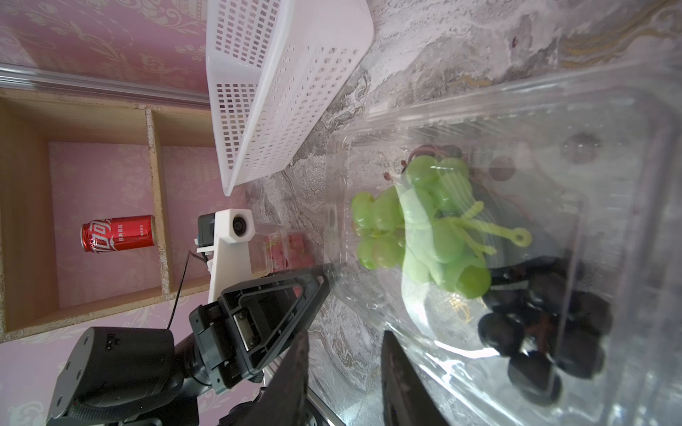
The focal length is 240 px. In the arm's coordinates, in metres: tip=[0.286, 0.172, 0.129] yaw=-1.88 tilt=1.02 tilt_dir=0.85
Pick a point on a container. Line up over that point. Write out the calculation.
Container: at (559, 191)
Going straight down, the gripper lands at: (491, 278)
Offset right in the picture ≈ 0.031 m
Offset up in the picture ≈ 0.056 m
Picture right, in the arm's axes = (cos(yaw), sin(yaw)) = (cos(-1.88), sin(-1.88)) = (-0.304, -0.953)
Picture up, in the arm's axes = (-sin(yaw), cos(yaw)) = (0.953, -0.304)
Move = offset right * picture right + offset up * picture up = 0.031 * (-0.304, -0.953) + 0.056 * (0.953, -0.304) = (0.044, -0.047) m
Goal = tip + move = (0.286, 0.172) + (0.044, -0.047) = (0.330, 0.125) m
Distance to move = sqrt(0.044^2 + (-0.047)^2) = 0.064 m
Lined up already (within 0.02 m)? 0.064 >= 0.02, so no
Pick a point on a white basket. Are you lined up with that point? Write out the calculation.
White basket: at (285, 49)
Going straight down, the gripper lands at: (491, 278)
Offset right in the picture ≈ -0.097 m
Offset up in the picture ≈ 0.145 m
Picture right, in the arm's axes = (cos(yaw), sin(yaw)) = (cos(-1.88), sin(-1.88)) = (-0.304, -0.953)
Picture up, in the arm's axes = (-sin(yaw), cos(yaw)) = (0.953, -0.304)
Move = offset right * picture right + offset up * picture up = -0.097 * (-0.304, -0.953) + 0.145 * (0.953, -0.304) = (0.168, 0.048) m
Goal = tip + move = (0.286, 0.172) + (0.168, 0.048) = (0.454, 0.220) m
Distance to move = sqrt(0.168^2 + 0.048^2) = 0.175 m
Lined up (within 0.02 m)? 0.175 >= 0.02, so no
